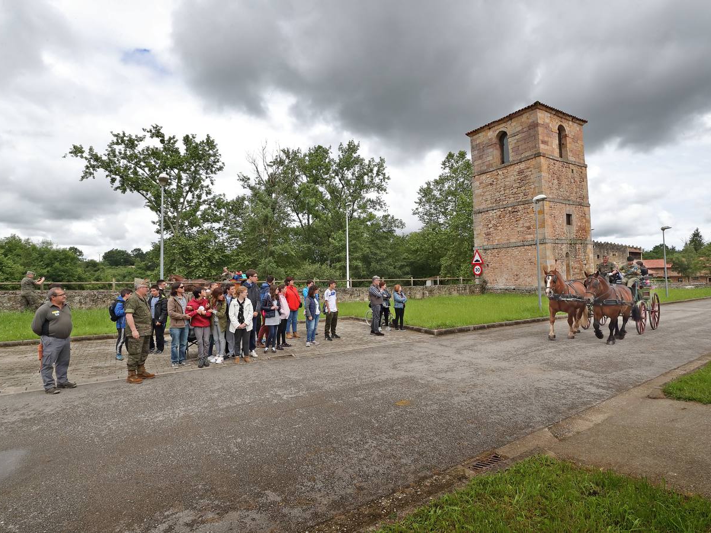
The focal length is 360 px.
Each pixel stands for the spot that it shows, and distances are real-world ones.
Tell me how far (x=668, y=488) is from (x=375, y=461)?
2317mm

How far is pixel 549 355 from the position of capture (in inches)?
311

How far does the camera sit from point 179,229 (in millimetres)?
32290

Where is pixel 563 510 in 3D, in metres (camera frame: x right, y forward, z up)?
(1.44, 2.47, -1.69)

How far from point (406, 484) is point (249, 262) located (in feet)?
92.6

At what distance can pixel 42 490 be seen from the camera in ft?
10.2

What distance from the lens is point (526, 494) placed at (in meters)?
2.64

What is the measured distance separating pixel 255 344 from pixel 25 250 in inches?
2316

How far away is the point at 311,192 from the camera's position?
36.2 meters

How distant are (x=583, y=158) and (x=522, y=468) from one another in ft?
96.4

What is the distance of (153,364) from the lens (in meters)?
8.32

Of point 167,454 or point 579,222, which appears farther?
point 579,222

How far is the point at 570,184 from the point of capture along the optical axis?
2517 centimetres

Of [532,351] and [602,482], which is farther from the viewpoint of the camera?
[532,351]

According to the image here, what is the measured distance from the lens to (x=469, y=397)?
523cm

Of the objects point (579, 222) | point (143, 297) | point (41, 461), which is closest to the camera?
point (41, 461)

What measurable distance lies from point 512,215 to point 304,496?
26.0m

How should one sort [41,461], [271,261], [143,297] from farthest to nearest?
1. [271,261]
2. [143,297]
3. [41,461]

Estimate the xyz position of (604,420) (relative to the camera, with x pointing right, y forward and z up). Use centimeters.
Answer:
(294, 420, -182)

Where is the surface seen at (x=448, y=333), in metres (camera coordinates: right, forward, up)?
(2.94, 11.40, -2.13)

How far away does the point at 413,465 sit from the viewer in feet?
10.9

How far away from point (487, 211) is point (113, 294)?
2450 cm
